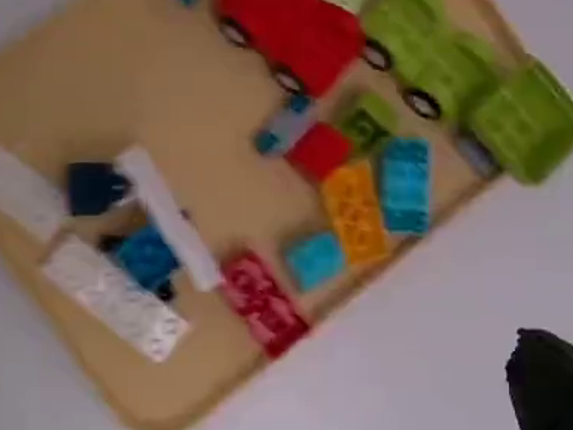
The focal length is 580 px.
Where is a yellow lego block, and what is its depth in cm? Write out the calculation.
Pixel: (351, 201)
Endpoints: (343, 167), (366, 264)
Size in pixels = sqrt((366 - 343)^2 + (264 - 167)^2) = 100 px
Actual size: about 6.5 cm
Distance = focal length * actual size / size in pixels = 580 * 6.5 / 100 = 37.7 cm
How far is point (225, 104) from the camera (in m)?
0.399
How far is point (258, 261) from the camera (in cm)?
37.3
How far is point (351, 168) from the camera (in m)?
0.385
